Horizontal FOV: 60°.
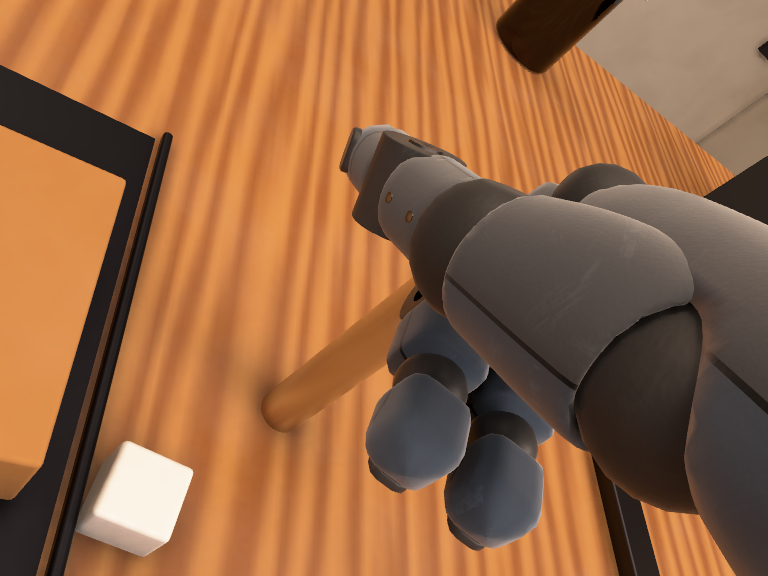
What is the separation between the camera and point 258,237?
0.343 metres

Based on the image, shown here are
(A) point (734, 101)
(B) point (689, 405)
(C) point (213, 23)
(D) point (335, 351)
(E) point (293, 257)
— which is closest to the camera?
(B) point (689, 405)

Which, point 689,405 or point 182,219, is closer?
point 689,405

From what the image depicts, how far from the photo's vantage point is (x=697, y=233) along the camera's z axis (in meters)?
0.079

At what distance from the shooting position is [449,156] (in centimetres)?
12.8

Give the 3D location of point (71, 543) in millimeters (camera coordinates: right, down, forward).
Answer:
(-100, 82, 213)

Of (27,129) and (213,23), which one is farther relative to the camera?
(213,23)

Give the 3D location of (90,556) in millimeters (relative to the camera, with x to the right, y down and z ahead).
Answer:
(-97, 89, 220)

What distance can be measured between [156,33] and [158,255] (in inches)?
6.03

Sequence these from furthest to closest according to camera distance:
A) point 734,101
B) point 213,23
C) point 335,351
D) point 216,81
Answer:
point 734,101
point 213,23
point 216,81
point 335,351

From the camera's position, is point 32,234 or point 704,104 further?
point 704,104

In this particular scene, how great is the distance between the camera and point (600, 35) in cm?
418.6

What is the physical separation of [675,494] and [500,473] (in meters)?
0.051

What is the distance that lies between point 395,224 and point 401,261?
29.6 cm

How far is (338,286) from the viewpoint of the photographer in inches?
14.26

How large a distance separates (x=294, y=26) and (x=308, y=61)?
0.034m

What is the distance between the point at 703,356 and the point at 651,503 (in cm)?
1.9

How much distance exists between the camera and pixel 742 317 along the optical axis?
0.063 metres

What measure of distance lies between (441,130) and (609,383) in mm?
481

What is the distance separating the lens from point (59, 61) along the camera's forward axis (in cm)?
32.0

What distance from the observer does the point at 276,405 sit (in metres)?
0.282

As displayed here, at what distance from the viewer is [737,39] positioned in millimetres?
4237

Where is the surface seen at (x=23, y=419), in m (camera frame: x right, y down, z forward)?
(-0.106, 0.039, 0.194)
